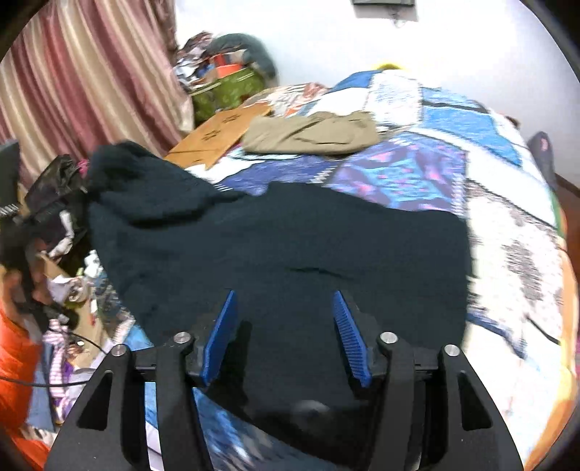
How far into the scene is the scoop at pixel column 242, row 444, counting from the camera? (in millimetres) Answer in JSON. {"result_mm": null}
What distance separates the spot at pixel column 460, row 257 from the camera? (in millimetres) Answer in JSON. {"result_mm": 140}
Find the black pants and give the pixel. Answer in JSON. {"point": [290, 249]}
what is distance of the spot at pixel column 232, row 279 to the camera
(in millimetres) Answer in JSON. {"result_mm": 180}
